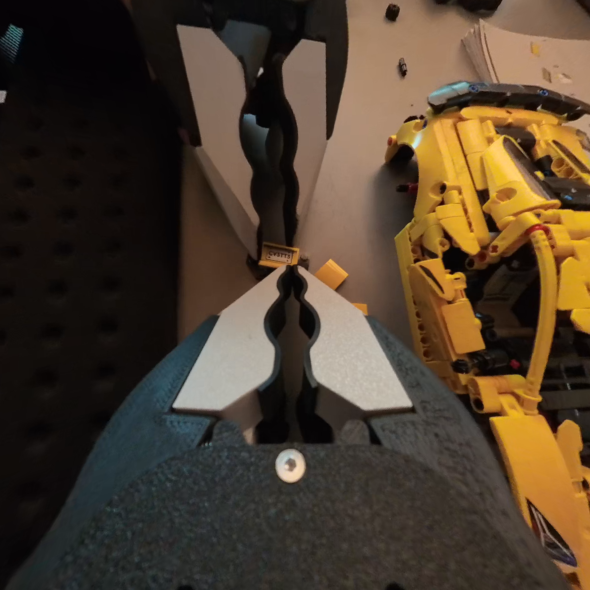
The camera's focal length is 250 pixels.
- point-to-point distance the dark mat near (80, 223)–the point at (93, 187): 2.4 cm.
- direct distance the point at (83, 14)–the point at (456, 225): 27.4 cm.
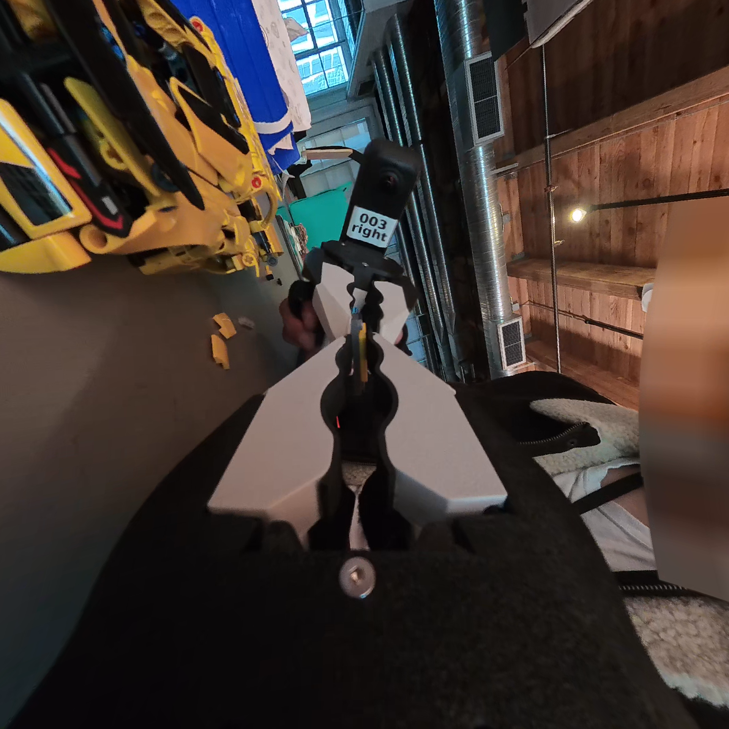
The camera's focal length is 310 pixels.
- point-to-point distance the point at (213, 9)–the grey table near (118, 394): 56.3 cm.
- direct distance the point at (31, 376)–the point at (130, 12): 12.1 cm.
